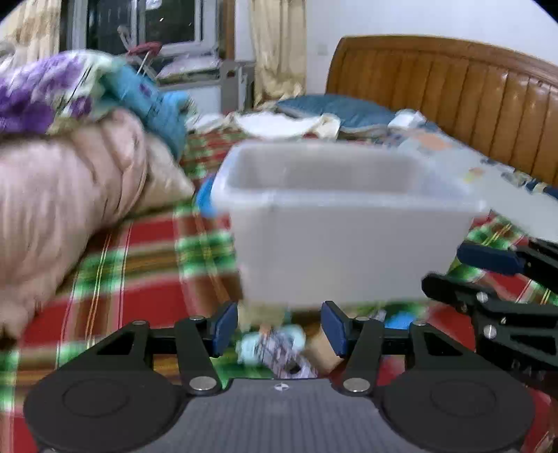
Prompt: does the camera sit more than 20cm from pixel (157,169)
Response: Yep.

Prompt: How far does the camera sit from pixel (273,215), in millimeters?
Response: About 199mm.

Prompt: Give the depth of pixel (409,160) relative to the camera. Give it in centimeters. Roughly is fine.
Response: About 33cm.

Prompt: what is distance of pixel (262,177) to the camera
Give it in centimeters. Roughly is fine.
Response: About 35cm.

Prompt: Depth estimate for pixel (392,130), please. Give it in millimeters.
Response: About 860mm.

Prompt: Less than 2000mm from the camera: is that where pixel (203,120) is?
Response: Yep.

